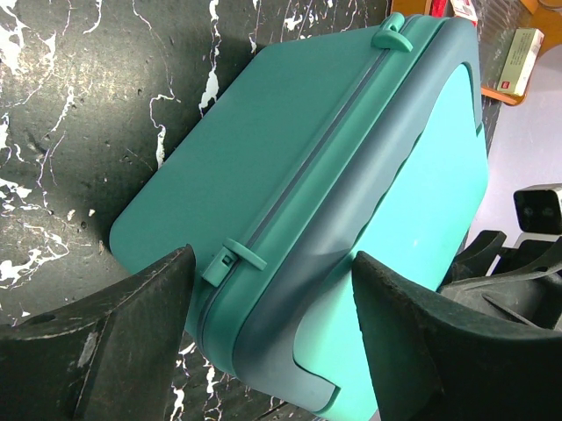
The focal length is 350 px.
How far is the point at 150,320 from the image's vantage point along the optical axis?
10.0 cm

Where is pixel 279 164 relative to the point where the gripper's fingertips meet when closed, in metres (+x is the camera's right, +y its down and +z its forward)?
(0.004, -0.041, 0.012)

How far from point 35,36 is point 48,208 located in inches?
3.63

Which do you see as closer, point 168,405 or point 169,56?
point 169,56

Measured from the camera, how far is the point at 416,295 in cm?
9.3

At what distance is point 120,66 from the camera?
0.207 m

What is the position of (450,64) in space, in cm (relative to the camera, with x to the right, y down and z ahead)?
(8.6, -7.3, 16.7)

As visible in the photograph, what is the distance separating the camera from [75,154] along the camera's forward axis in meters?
0.202

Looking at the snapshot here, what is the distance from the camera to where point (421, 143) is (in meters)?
0.166

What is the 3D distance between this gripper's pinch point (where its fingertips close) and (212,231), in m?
0.029

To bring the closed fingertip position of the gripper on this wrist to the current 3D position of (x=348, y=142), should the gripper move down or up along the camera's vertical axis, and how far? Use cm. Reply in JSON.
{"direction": "up", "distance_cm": 4.9}

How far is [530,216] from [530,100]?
56.3cm

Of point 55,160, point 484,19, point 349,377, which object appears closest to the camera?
point 349,377

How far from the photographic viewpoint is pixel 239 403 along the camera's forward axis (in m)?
0.365

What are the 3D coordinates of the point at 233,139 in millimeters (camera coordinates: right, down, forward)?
(-24, -42, 197)

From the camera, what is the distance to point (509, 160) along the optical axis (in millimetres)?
751

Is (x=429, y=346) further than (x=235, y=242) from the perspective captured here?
No

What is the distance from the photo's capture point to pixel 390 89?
15.8 cm

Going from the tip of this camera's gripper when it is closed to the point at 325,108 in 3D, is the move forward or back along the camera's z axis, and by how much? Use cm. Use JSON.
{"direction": "forward", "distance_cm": 2.0}

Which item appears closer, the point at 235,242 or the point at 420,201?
the point at 235,242

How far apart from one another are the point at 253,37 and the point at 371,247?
0.647ft

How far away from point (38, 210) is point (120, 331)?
155 mm

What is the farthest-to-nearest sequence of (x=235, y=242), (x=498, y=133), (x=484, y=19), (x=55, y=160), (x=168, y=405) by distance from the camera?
(x=498, y=133) → (x=484, y=19) → (x=168, y=405) → (x=55, y=160) → (x=235, y=242)

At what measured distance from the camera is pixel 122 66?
20.8cm

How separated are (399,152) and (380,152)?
0.013m

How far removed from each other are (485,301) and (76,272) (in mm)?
277

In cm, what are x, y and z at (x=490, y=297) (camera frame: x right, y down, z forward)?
(15.2, 6.0, 24.0)
